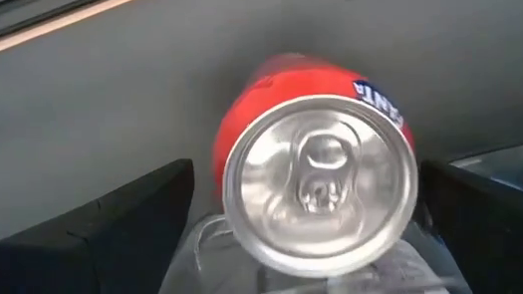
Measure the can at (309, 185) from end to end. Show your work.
True size ≈ 6.1 cm
Opposite edges: (278, 269), (352, 72)
Size in the image = √((352 - 278)² + (269 - 72)²) = 210 px
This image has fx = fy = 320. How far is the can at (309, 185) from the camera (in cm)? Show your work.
Distance from the camera = focal length · true size / size in the image = 320 · 6.1 / 210 = 9.3 cm
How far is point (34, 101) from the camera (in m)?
0.21
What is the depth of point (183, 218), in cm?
9.7
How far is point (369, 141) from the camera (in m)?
0.09
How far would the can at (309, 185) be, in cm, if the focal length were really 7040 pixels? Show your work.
Distance from the camera = focal length · true size / size in the image = 7040 · 6.1 / 210 = 204.5 cm
